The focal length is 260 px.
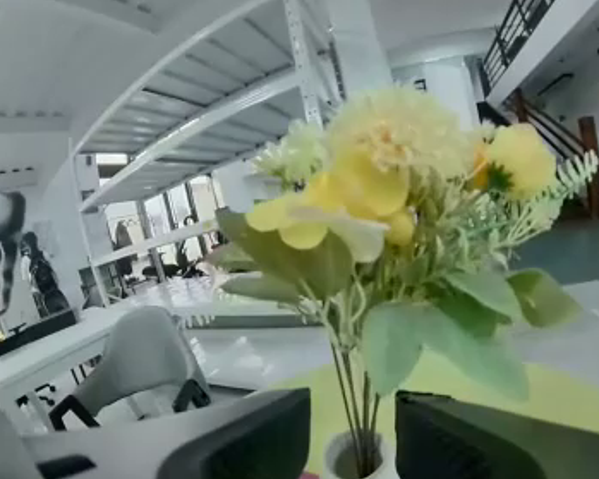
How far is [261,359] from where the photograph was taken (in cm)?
156.0

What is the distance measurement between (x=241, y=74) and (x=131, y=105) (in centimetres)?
69.9

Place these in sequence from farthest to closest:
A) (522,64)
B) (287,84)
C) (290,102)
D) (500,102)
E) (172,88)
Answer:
1. (500,102)
2. (522,64)
3. (172,88)
4. (290,102)
5. (287,84)

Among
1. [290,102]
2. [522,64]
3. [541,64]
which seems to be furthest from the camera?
[522,64]

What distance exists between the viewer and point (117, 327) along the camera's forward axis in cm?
82.5

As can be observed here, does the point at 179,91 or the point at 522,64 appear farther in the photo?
the point at 522,64

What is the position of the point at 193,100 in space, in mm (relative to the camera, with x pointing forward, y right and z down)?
(1666, -745, -941)

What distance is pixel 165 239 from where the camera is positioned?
137.7 cm

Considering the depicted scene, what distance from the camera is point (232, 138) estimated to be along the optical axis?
139.7 cm

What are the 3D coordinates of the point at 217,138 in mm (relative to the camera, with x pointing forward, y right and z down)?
(1324, -436, -524)

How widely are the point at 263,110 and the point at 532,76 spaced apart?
4.953 metres

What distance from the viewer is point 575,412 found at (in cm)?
14.2

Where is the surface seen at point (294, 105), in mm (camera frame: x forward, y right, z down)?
(1118, -38, -601)

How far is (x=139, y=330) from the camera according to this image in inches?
32.24

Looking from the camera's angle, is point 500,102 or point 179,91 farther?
point 500,102

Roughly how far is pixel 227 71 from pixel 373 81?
852 millimetres

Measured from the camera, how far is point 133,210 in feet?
18.358

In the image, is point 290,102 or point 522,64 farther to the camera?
point 522,64

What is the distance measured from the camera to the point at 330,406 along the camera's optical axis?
31.7 centimetres

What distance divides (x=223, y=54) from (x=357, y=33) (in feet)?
2.282

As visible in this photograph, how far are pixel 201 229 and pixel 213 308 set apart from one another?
1.280 ft

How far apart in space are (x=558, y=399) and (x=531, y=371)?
6.0 cm

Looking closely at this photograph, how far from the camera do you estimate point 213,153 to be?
1.604 metres
